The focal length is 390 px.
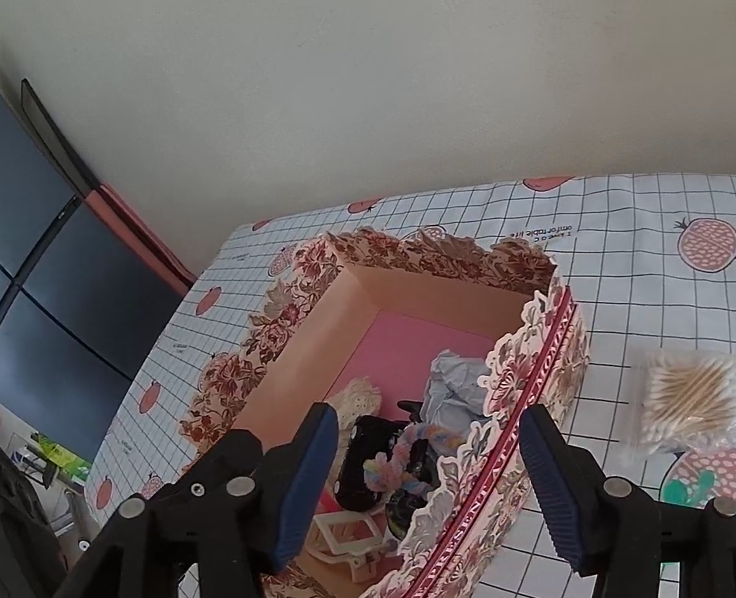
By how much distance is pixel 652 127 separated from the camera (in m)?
0.337

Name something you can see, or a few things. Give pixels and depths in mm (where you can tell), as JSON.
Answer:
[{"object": "floral paper box", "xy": [539, 368], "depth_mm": 192}, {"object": "pastel braided cord", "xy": [399, 460]}]

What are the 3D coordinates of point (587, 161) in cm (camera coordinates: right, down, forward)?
(27.7, -18.2, 42.6)

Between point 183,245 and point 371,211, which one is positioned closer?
point 371,211

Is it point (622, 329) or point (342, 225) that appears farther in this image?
point (342, 225)

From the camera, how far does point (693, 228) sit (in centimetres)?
26.5

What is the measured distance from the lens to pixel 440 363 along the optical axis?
0.834 ft

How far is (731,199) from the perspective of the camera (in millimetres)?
250

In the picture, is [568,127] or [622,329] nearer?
[622,329]

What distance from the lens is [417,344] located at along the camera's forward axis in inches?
14.36

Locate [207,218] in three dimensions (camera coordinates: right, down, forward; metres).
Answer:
(-0.499, -0.245, 1.116)

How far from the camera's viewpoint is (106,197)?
131.6 cm

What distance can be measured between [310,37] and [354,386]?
48.2 centimetres

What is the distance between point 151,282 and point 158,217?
0.312 meters

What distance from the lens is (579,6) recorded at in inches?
10.94

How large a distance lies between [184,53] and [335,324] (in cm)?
63.6

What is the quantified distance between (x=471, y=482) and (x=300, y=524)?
11.3 cm

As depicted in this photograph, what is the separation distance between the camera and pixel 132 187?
4.049 ft
